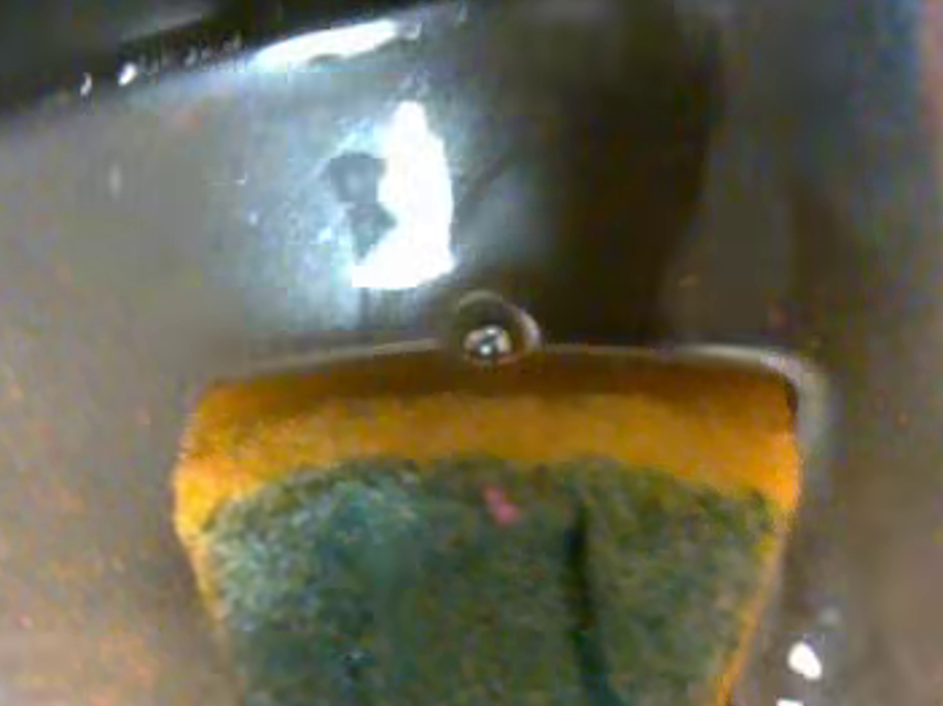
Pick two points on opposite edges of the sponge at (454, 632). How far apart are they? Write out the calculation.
Physical size ~ 4.1 cm
Edges: (224, 632), (748, 632)
Apparent size = 748 - 224 = 524 px
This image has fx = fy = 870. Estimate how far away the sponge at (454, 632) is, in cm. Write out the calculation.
Depth = focal length * physical size / apparent size = 870 * 4.1 / 524 = 6.8 cm
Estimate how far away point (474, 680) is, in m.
0.066
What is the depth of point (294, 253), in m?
0.085
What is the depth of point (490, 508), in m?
0.063
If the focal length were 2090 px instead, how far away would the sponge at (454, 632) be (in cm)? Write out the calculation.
Depth = focal length * physical size / apparent size = 2090 * 4.1 / 524 = 16.4 cm
